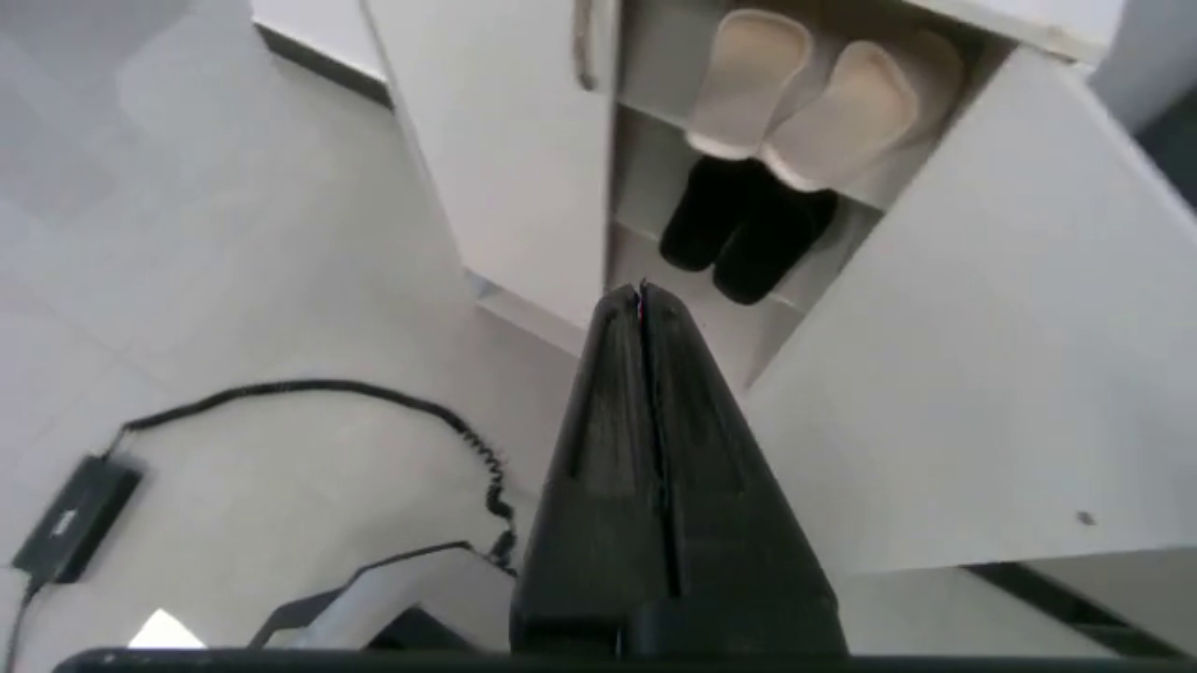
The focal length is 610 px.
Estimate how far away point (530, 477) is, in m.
1.060
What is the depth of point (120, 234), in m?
1.201
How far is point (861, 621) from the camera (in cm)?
96.4
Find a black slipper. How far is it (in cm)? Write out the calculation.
Position in the image: (696, 221)
Opposite edges: (684, 194), (736, 227)
Size in pixels = sqrt((736 - 684)^2 + (227 - 194)^2) = 62 px
Physical size ≈ 7.8 cm
Depth = focal length * physical size / size in pixels = 610 * 7.8 / 62 = 76.7 cm
